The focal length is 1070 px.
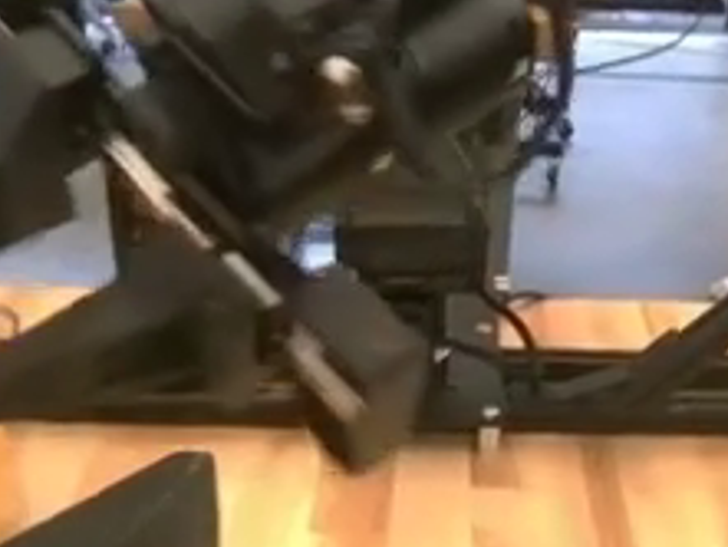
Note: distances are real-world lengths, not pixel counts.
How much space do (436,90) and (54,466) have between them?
413mm

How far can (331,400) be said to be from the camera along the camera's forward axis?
25.6 centimetres

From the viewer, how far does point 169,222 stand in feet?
0.919

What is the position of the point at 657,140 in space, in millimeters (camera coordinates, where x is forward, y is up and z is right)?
(3677, 467, 1030)

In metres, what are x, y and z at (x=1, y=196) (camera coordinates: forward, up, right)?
(0.296, 0.020, -0.096)

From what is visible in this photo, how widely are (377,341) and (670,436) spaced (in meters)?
0.438

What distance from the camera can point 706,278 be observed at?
2677 mm

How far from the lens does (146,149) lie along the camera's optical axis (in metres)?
0.291

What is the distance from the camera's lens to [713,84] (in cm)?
433.9

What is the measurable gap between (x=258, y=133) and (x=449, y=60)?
0.206ft

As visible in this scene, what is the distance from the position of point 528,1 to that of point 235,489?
0.376 metres

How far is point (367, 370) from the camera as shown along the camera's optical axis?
9.75 inches

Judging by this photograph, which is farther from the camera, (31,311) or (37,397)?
(31,311)

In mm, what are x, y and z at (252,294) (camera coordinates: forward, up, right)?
(263, -5, -26)

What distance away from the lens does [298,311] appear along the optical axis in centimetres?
25.8

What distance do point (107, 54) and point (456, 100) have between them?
9.9cm

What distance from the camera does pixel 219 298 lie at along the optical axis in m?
0.263

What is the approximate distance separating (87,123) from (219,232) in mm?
57

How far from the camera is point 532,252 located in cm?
284.4
